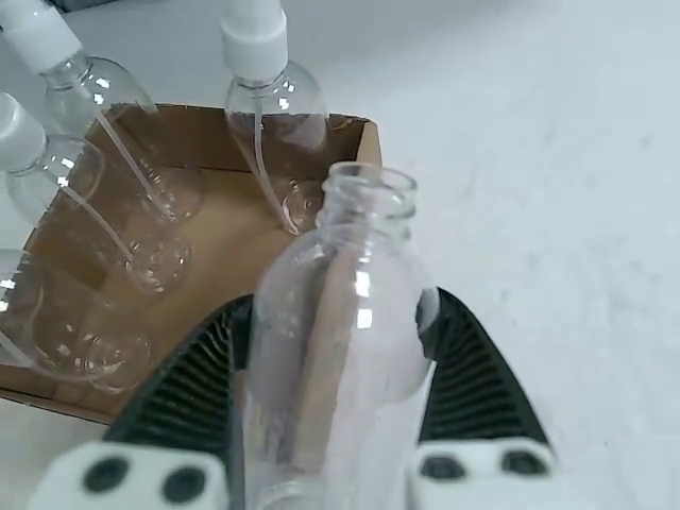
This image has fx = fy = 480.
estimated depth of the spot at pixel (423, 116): 0.340 m
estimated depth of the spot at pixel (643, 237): 0.262 m
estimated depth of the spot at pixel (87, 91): 0.213 m
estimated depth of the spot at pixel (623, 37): 0.349 m
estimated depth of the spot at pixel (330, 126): 0.250 m
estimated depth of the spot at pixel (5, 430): 0.264 m
